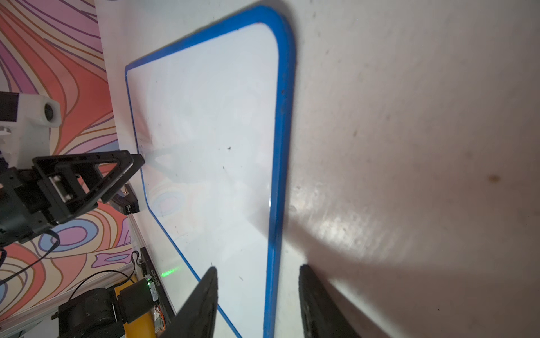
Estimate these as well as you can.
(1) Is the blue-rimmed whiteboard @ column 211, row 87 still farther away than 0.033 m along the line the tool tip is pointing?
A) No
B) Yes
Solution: B)
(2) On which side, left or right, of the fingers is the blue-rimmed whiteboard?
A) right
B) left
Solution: B)
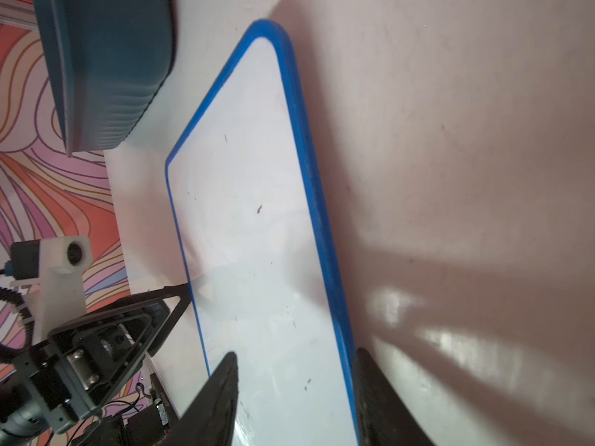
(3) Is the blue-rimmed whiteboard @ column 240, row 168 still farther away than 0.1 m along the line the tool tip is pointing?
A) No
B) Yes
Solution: A)
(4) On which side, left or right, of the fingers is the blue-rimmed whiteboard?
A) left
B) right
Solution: A)
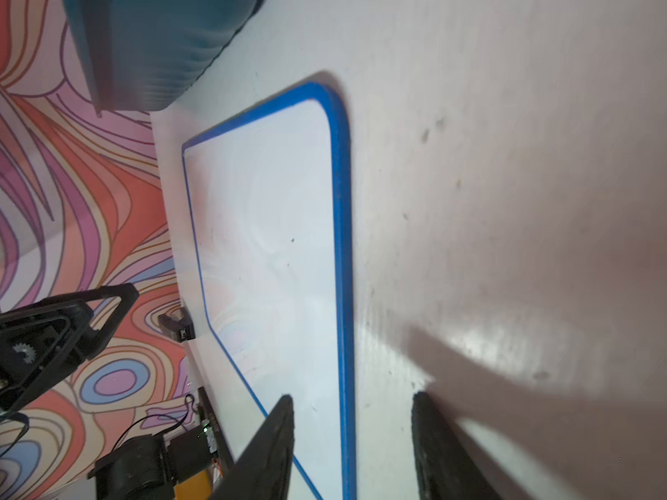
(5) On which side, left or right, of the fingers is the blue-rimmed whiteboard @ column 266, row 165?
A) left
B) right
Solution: A)
